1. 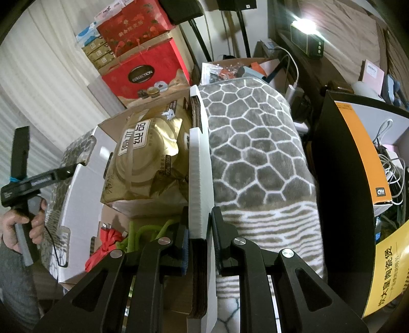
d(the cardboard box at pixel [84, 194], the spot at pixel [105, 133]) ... 11.2 cm.
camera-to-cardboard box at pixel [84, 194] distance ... 17.9 cm.
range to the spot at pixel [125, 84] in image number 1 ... 54.4 cm.
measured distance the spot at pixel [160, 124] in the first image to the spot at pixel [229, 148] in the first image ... 9.0 cm.
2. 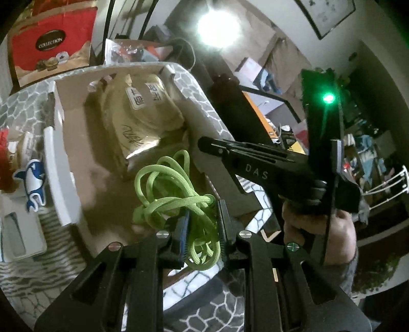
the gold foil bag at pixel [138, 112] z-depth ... 14.7 cm.
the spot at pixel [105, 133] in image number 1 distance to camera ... 22.9 cm.
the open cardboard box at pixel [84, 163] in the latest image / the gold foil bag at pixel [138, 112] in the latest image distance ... 9.6 cm.
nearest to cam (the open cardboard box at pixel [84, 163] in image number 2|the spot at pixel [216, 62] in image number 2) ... The open cardboard box at pixel [84, 163] in image number 2.
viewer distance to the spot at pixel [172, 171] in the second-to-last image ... 13.3 cm.
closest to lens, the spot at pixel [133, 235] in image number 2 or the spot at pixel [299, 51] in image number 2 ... The spot at pixel [133, 235] in image number 2.
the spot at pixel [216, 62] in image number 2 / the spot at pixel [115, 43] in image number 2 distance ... 44.5 cm.
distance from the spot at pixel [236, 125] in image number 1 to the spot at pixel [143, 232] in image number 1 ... 17.7 cm.
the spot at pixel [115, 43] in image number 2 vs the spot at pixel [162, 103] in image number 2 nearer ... The spot at pixel [162, 103] in image number 2.
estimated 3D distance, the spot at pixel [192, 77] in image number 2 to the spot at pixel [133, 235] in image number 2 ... 34.9 cm.
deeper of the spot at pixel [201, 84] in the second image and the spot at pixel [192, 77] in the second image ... The spot at pixel [201, 84] in the second image.
